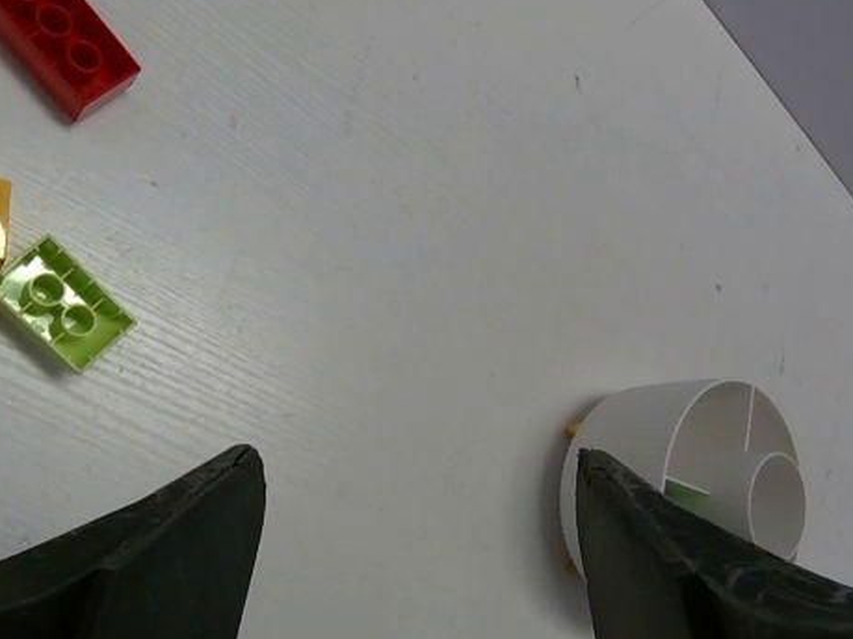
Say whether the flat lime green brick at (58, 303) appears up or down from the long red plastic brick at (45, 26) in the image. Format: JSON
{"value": "down"}

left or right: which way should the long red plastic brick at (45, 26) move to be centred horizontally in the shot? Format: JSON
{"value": "right"}

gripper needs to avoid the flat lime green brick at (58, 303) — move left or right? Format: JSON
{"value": "right"}

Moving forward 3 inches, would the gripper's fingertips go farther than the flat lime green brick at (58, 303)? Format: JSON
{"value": false}

